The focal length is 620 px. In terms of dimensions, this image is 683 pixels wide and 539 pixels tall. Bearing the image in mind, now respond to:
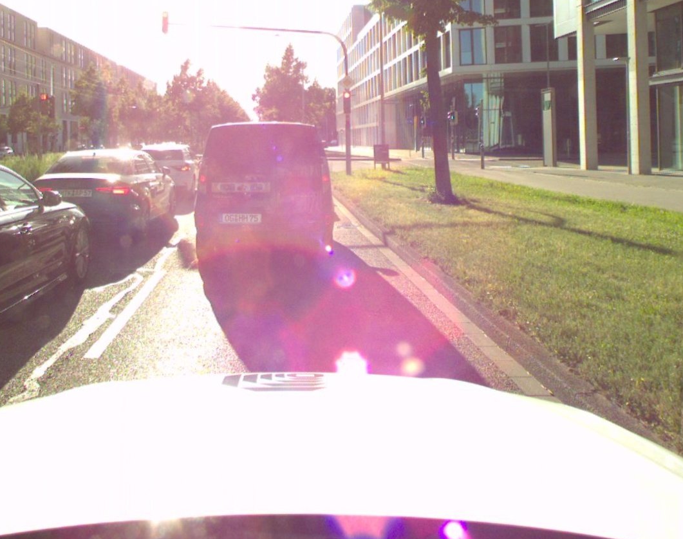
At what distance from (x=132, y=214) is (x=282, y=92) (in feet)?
199

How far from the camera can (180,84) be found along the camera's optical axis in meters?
63.1

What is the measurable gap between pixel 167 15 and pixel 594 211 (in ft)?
53.3

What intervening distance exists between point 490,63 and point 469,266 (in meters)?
45.2

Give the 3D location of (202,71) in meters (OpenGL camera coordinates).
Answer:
(-15.50, 21.35, -65.09)

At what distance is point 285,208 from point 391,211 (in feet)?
15.4

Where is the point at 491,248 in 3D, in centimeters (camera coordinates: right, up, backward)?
(182, 31, -821)

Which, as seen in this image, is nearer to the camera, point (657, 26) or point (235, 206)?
point (235, 206)

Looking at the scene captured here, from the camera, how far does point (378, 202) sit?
43.3 ft

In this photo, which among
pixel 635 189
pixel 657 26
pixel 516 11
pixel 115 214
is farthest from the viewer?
pixel 516 11

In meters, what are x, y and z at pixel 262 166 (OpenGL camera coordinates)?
(-0.98, 1.23, -7.46)

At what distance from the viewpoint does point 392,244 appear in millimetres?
8978

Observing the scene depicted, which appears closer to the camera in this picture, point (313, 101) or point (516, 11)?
point (516, 11)

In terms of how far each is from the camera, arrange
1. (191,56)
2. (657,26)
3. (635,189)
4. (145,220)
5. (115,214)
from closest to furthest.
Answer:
1. (115,214)
2. (145,220)
3. (635,189)
4. (657,26)
5. (191,56)

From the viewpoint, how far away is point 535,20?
47.1 metres

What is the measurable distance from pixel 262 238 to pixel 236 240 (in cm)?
33

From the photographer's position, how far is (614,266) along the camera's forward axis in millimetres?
7265

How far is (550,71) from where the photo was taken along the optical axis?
163ft

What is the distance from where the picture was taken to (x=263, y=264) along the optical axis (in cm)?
761

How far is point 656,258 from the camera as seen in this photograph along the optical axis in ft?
25.8

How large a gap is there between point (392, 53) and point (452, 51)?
2399 centimetres

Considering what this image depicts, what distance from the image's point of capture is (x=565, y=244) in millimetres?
8656

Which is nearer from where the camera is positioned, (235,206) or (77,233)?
(77,233)
